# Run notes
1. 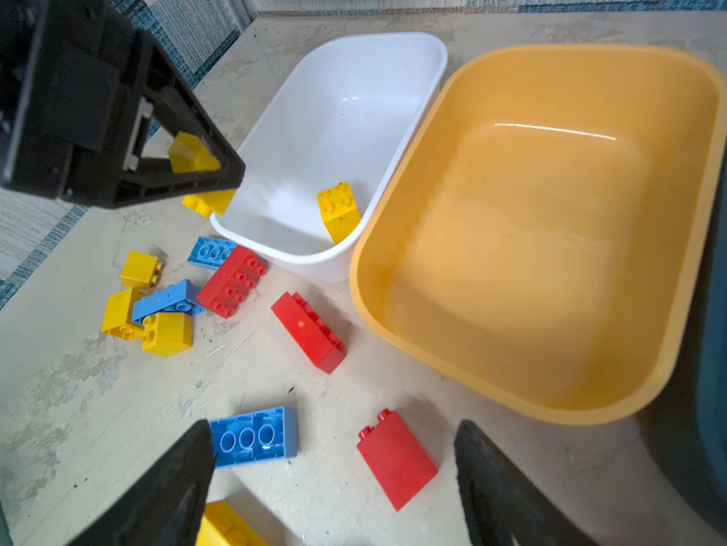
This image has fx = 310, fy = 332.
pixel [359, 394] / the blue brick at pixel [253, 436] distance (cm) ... 8.6
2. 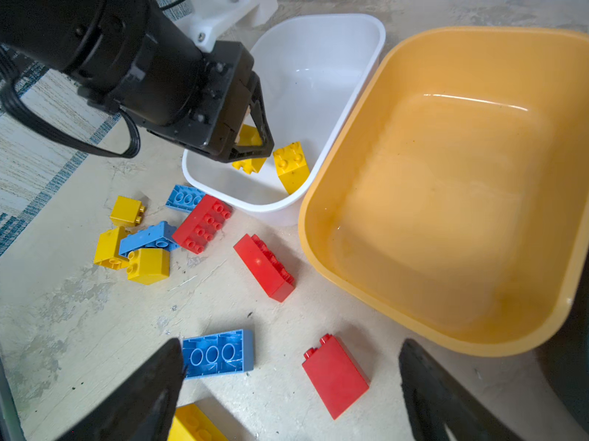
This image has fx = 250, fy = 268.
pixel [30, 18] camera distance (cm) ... 9.5
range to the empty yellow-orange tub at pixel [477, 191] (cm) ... 22.8
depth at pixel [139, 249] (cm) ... 28.9
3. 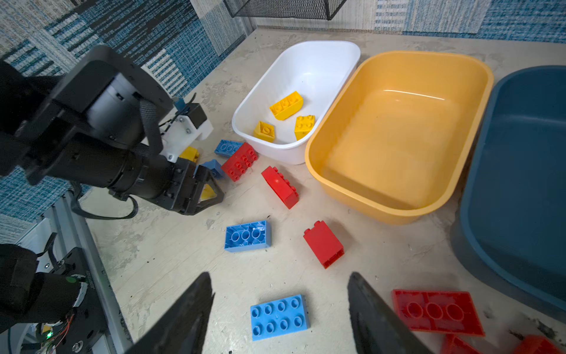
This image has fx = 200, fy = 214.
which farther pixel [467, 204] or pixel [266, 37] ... pixel [266, 37]
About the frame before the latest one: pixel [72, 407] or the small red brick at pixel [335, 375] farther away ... pixel [72, 407]
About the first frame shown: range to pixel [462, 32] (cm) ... 38.9
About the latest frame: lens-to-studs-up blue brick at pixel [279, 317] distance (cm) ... 22.7
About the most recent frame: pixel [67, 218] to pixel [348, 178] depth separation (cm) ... 16.9
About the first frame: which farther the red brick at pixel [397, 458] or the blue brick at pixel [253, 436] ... blue brick
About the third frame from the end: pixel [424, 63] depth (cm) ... 30.8
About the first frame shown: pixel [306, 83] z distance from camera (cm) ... 34.0
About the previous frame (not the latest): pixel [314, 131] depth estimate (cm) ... 31.9
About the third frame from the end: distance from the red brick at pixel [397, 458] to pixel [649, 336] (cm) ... 14.3
